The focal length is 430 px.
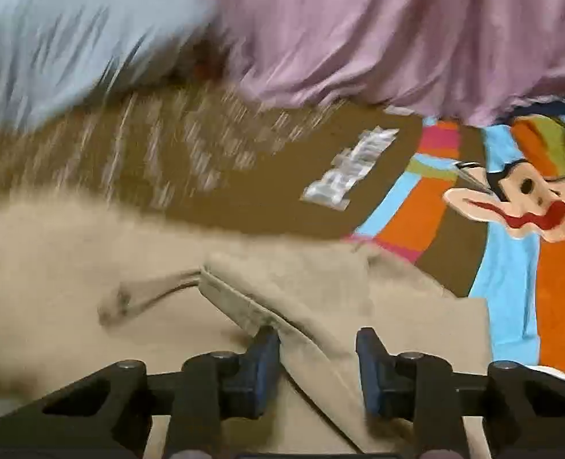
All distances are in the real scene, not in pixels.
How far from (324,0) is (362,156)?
0.601 meters

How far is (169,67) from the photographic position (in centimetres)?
117.5

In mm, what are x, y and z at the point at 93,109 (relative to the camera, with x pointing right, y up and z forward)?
(-459, 286, 933)

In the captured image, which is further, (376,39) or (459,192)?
(376,39)

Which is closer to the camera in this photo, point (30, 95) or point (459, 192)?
point (459, 192)

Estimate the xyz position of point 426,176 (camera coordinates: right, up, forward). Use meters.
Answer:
(0.245, 0.092, 0.705)

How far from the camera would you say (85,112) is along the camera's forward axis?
36.08 inches

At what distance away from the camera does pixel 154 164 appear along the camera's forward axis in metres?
0.665

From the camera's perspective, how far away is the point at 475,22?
1.118 meters

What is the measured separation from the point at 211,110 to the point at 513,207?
26.50 inches

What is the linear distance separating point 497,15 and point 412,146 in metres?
0.674

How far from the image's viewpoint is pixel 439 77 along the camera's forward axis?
1193 millimetres

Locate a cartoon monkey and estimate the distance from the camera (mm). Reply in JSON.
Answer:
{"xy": [542, 207], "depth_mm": 587}

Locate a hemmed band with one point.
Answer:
(250,304)

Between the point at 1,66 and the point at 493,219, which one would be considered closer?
the point at 493,219

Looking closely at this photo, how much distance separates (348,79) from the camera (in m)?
1.119

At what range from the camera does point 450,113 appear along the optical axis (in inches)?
48.69

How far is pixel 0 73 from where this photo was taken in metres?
0.772

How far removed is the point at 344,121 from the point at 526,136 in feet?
1.456
